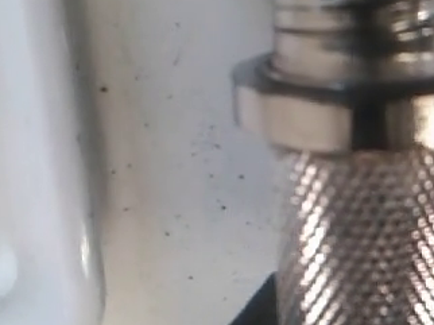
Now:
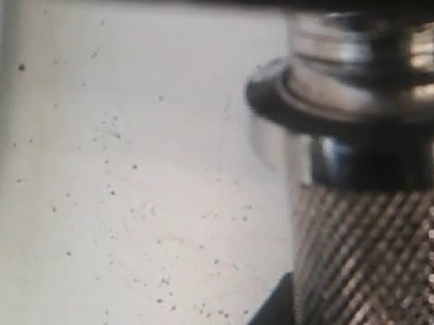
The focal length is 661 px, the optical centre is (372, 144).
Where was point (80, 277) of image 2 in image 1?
[205, 300]
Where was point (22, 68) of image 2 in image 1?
[104, 89]
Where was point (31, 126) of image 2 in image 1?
[126, 150]
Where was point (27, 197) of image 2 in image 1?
[137, 225]
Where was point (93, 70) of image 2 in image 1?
[177, 79]
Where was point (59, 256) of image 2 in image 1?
[181, 282]
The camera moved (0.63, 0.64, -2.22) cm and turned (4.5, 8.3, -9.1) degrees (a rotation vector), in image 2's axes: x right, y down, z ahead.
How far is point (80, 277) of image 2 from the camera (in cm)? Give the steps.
Match in image 1: (205, 300)
Lens distortion: small
Without the rotation = (205, 300) rotated by (-4.5, -8.3, 9.1) degrees = (65, 327)
Shift in y = 327 − 277 = 50 px
Pixels from centre = 327 − 144 = 183 px
Depth = (focal length × move down − pixels from centre × move ahead) ÷ shift = (661 × 0.64 − 183 × (-2.22)) ÷ 50 = (423.04 − (-406.26)) ÷ 50 = 829.3 ÷ 50 = 16.6 cm
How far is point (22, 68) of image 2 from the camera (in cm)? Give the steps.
Match in image 1: (104, 89)
Lens distortion: too large to triangulate
Depth by eye ≈ 15.0 cm
